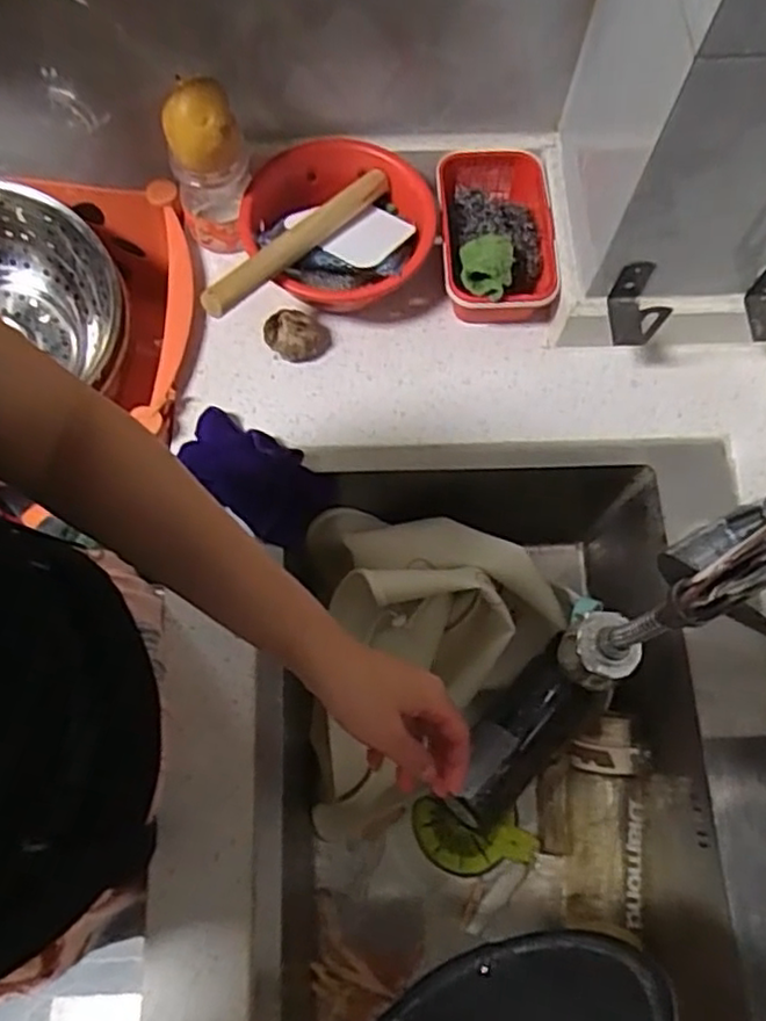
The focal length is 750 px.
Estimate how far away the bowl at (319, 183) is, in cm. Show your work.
Edge pixels: (238, 223), (439, 222)
Actual size ≈ 19.8 cm
Size in the image = √((439 - 238)² + (223 - 222)²) = 201 px
Depth = focal length · actual size / size in the image = 750 · 19.8 / 201 = 73.9 cm
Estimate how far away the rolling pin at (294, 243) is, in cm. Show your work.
Edge pixels: (203, 310), (385, 179)
Actual size ≈ 20.7 cm
Size in the image = √((385 - 203)² + (310 - 179)²) = 224 px
Depth = focal length · actual size / size in the image = 750 · 20.7 / 224 = 69.3 cm
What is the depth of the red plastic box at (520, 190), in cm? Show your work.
Edge pixels: (491, 150), (506, 324)
Actual size ≈ 17.4 cm
Size in the image = √((506 - 491)² + (324 - 150)²) = 175 px
Depth = focal length · actual size / size in the image = 750 · 17.4 / 175 = 74.6 cm
